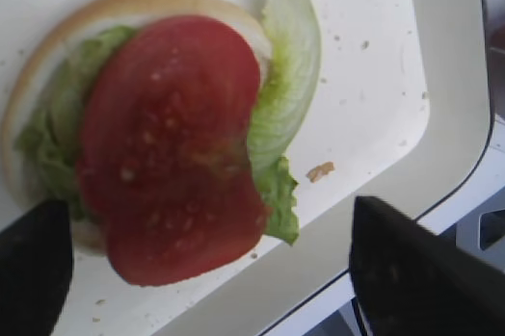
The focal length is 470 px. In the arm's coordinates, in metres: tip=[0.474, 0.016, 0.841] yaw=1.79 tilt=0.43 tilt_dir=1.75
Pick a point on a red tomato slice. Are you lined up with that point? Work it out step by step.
Red tomato slice: at (164, 160)
Going straight down, the gripper lands at: (180, 192)
Gap right in the image ≈ -0.005 m
Gap up in the image ≈ 0.011 m
Image right, in the arm's axes = (cos(yaw), sin(yaw)) = (cos(1.79), sin(1.79)) = (-0.217, 0.976)
Image up, in the arm's axes = (-sin(yaw), cos(yaw)) = (-0.976, -0.217)
Move = gap right × image right + gap up × image up = -0.005 × (-0.217, 0.976) + 0.011 × (-0.976, -0.217) = (-0.010, -0.007) m
Goal = tip + move = (0.474, 0.016) + (-0.010, -0.007) = (0.464, 0.009) m
Distance to move = √((-0.010)² + (-0.007)²) = 0.012 m
Lined up (within 0.02 m)? 0.012 < 0.02, so yes
